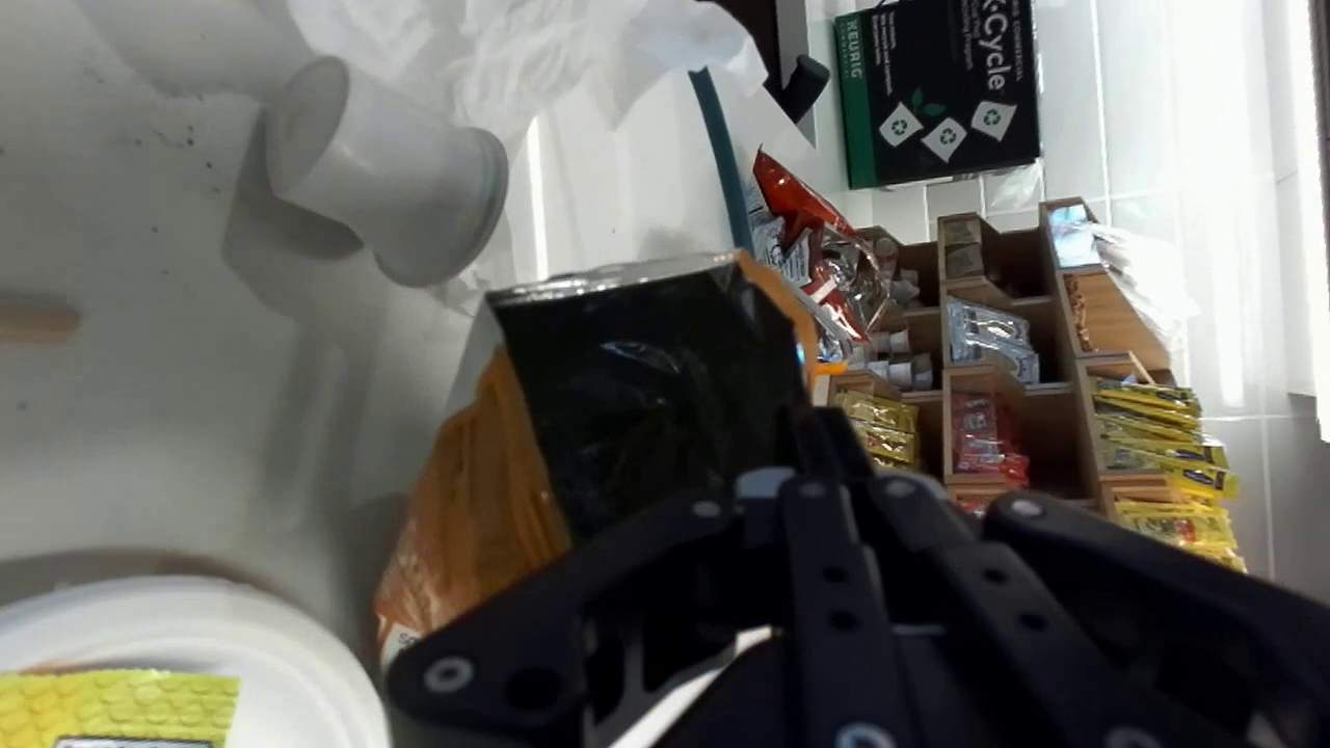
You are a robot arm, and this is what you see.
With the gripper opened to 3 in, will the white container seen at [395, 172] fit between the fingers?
Yes.
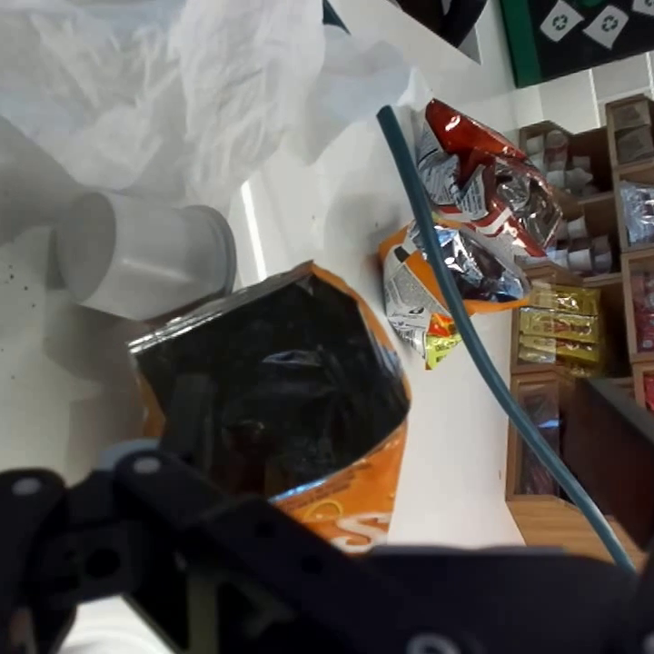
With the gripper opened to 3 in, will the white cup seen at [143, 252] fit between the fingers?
Yes.
